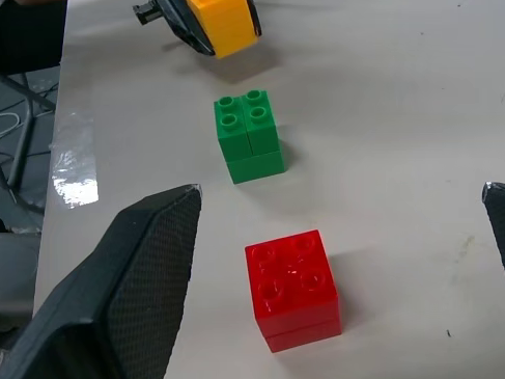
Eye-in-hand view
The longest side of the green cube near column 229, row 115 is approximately 3.5 centimeters.
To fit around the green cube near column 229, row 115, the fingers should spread 1.4 centimeters.
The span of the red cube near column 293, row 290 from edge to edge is 3.0 centimeters.
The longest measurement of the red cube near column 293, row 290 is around 4.3 centimeters.
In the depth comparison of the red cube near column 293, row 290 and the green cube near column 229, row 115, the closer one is the red cube.
